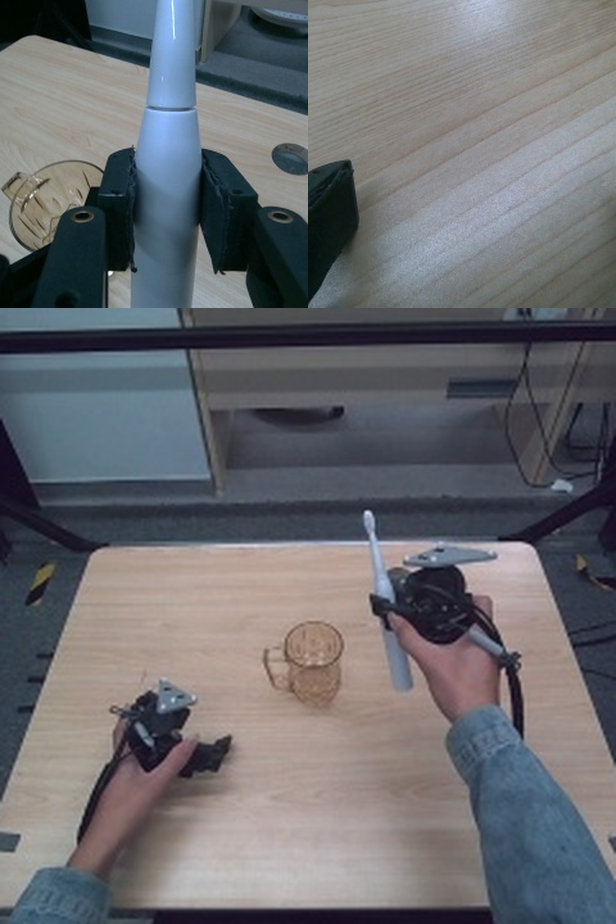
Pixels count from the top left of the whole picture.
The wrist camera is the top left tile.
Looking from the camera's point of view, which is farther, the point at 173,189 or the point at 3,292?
the point at 173,189

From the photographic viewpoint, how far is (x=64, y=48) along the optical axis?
53.4 cm

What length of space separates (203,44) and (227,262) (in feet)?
5.06

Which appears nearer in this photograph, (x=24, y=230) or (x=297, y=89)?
(x=24, y=230)

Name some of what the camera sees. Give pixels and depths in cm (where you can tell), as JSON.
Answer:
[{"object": "round grey cable port", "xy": [294, 158]}, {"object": "mug", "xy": [46, 203], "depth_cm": 24.2}]

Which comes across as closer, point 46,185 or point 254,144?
point 46,185

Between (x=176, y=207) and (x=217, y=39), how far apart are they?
5.587ft

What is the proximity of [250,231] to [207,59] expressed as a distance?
1599mm

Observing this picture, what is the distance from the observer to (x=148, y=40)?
1584mm

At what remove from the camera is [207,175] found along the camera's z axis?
0.09 metres

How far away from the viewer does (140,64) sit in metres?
1.56

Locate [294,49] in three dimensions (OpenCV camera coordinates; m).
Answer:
(0.787, -0.587, 1.590)

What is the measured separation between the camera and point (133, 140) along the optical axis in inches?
14.65

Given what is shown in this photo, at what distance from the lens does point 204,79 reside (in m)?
1.50

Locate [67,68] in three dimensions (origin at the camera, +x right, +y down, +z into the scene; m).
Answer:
(-0.154, -0.152, 0.488)

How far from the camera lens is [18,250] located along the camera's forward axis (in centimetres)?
27.9

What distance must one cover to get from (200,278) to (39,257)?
0.23m

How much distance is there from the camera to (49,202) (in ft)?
0.80
